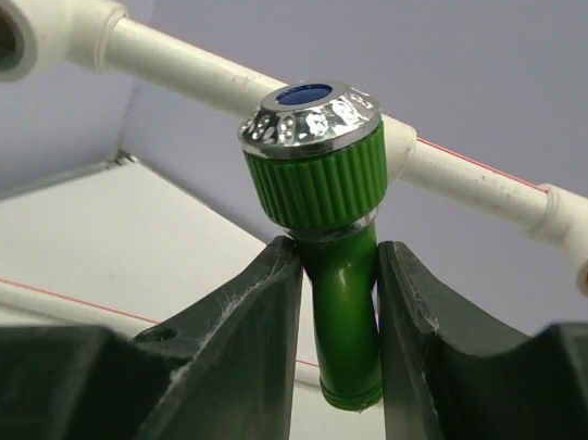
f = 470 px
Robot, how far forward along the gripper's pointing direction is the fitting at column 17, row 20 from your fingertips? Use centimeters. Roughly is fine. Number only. 8
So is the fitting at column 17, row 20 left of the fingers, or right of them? left
